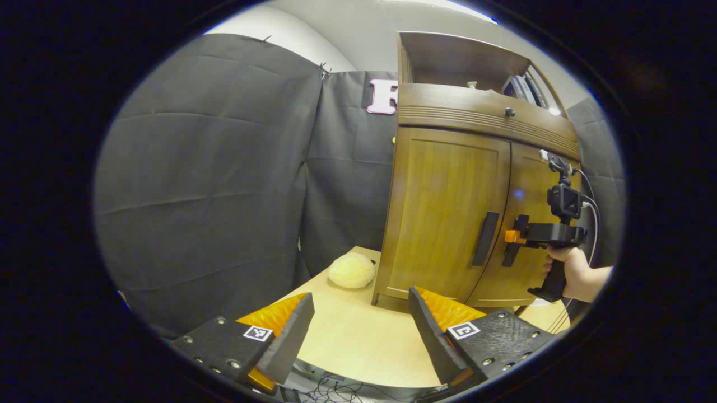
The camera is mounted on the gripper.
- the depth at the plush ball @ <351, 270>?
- 0.637 m.
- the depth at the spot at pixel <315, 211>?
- 1.071 m.
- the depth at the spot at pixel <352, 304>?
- 0.566 m.
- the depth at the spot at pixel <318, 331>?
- 0.413 m.
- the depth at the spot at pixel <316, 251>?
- 1.118 m.
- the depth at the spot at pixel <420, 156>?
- 0.407 m.
